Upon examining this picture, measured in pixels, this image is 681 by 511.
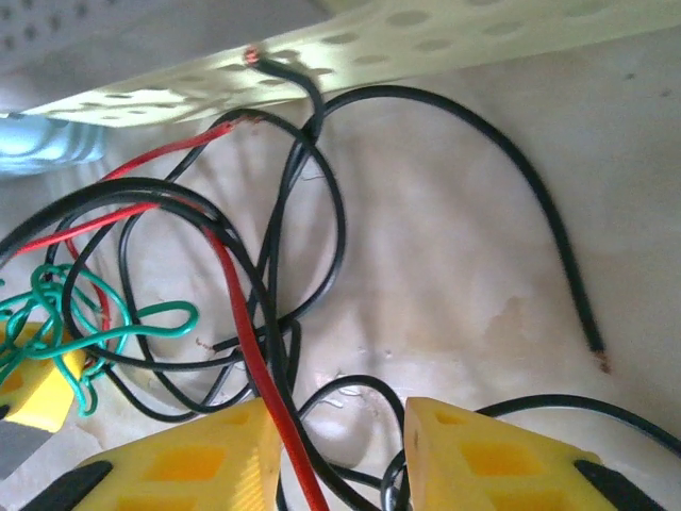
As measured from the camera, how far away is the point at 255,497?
6.9 cm

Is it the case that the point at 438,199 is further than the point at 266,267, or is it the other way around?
the point at 266,267

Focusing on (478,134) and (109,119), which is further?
(109,119)

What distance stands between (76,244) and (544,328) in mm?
208

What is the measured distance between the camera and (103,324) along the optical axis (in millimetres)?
198

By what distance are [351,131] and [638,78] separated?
0.07 meters

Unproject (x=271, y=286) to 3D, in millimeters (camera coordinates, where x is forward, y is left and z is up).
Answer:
(145, 24, -9)

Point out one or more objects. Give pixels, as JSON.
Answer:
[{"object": "red cable", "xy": [247, 341]}]

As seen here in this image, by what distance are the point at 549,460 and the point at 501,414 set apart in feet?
0.17

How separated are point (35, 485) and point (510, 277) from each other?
29.8 cm

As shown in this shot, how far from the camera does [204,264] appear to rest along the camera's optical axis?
16.5cm

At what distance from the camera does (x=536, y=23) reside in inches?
3.39

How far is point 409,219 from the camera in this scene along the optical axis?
0.403ft

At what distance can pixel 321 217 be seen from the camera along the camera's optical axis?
0.14 meters

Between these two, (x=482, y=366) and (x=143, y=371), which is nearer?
(x=482, y=366)

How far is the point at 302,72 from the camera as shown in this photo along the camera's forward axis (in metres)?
0.10

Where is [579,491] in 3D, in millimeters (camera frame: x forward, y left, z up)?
(57, -33, -32)

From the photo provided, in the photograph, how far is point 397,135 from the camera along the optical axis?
4.80 inches
